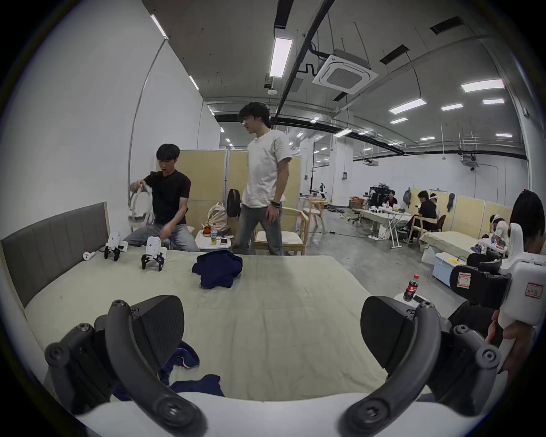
Between the spot at column 279, row 116 and the dark navy long-sleeved shirt at column 217, row 267, what's closest to the camera?
[1] the dark navy long-sleeved shirt at column 217, row 267 [2] the spot at column 279, row 116
=> 1
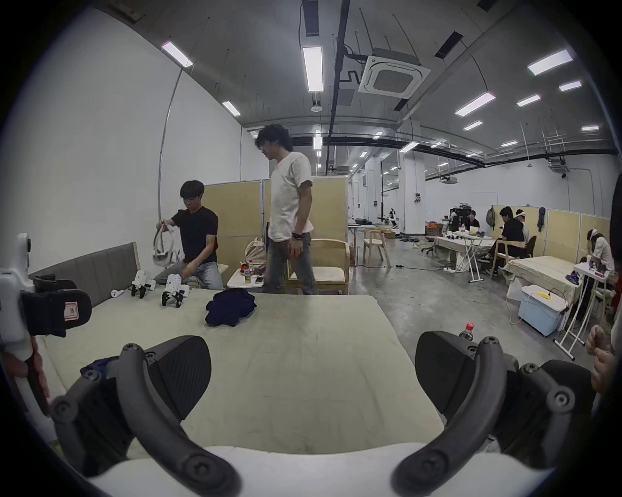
Between the dark navy long-sleeved shirt at column 230, row 306 and the spot at column 426, row 120, what's closest to the camera?
[1] the dark navy long-sleeved shirt at column 230, row 306 [2] the spot at column 426, row 120
=> 1
